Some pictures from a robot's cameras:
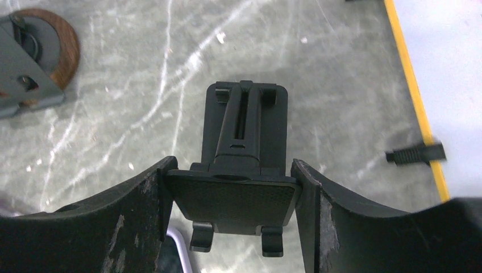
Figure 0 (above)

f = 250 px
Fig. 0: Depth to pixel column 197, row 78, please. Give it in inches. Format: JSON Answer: {"value_in": 8.8}
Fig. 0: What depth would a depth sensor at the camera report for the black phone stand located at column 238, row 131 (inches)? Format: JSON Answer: {"value_in": 6.3}
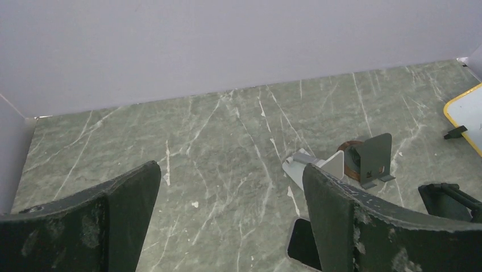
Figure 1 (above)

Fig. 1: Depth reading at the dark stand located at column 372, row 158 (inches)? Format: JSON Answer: {"value_in": 17.8}
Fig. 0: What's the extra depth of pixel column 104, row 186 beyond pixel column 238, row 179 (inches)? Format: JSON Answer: {"value_in": 3.7}
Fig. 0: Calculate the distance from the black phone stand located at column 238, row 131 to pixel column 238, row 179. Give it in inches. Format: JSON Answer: {"value_in": 1.9}
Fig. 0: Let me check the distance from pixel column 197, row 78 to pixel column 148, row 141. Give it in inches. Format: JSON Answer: {"value_in": 2.8}
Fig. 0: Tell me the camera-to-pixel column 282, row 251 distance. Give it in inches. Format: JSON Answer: {"value_in": 7.2}
